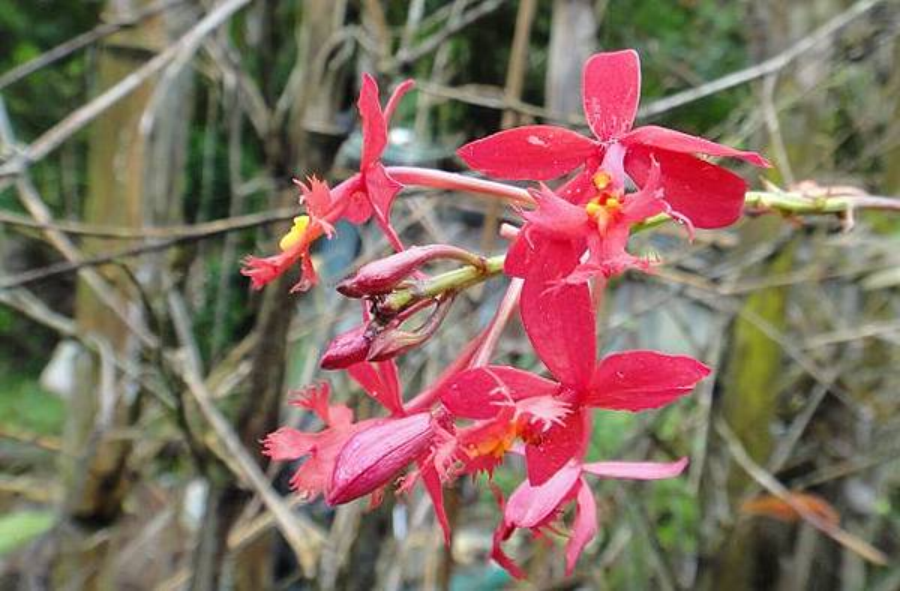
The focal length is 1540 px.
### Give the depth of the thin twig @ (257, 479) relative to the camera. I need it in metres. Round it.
around 0.33 m

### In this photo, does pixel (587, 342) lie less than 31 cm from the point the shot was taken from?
yes

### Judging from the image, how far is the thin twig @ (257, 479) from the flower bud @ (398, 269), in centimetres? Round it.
around 15 cm

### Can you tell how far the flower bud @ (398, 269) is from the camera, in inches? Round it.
around 7 in

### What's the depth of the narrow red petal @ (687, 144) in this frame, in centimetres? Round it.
around 19 cm

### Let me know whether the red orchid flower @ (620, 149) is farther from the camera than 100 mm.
yes

